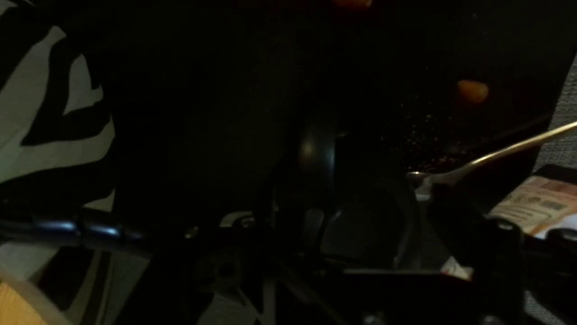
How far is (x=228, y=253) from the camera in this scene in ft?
0.372

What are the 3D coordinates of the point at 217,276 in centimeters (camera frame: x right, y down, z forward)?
(-2.5, 3.9, 11.5)

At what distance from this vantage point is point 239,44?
8.05 inches

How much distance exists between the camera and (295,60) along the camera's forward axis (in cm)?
20.5

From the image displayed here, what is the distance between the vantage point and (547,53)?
0.585 ft

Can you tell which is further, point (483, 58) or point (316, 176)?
point (483, 58)

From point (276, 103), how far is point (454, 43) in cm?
11.2

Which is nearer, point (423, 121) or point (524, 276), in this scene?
point (524, 276)

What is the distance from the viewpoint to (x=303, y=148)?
0.151 m

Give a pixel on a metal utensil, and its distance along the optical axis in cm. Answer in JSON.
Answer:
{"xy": [495, 153], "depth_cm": 22.2}

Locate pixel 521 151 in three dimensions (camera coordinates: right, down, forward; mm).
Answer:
(153, -8, 219)

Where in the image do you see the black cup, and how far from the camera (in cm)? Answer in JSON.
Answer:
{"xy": [360, 234], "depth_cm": 16.2}

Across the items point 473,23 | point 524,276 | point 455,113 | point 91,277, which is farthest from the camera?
point 455,113

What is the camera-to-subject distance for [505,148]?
21.9 centimetres

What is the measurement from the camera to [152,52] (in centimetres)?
21.8

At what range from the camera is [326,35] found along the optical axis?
192 millimetres

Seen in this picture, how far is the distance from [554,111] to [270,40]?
17.5 centimetres

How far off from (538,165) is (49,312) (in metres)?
0.281
